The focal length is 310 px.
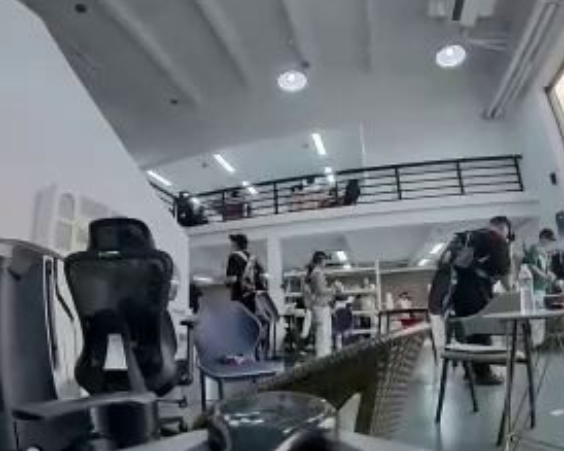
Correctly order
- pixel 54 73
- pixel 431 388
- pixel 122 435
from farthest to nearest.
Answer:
pixel 54 73
pixel 431 388
pixel 122 435

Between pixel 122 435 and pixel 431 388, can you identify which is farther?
pixel 431 388

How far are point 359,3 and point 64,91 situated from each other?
483.5 centimetres

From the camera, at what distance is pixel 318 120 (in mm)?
6606

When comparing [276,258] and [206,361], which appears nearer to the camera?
[206,361]

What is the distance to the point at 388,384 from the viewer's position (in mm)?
416

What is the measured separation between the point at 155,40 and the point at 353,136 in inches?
176.74

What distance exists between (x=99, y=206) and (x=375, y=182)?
16.426 feet

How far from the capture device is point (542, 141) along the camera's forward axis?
4.55 meters

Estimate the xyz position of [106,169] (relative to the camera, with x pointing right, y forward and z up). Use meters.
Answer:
(-2.005, 3.348, 0.683)

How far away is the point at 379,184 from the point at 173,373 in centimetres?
567.8

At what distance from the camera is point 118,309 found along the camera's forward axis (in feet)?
3.95

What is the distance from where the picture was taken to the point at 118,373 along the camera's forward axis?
112.9 cm

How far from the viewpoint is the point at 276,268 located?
5952mm

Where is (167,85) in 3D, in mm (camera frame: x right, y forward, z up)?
(-2497, 6596, 3150)

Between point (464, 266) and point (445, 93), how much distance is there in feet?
16.92

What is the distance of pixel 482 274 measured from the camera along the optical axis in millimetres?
2191

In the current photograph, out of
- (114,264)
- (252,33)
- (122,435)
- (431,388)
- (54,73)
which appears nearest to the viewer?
(122,435)

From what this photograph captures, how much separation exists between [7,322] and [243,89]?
6936mm

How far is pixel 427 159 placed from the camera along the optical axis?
5917 mm

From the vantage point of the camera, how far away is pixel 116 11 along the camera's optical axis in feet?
15.29

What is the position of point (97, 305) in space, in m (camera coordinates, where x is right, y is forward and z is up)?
(-0.795, 1.196, -0.324)

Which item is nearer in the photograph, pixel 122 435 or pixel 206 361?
pixel 122 435
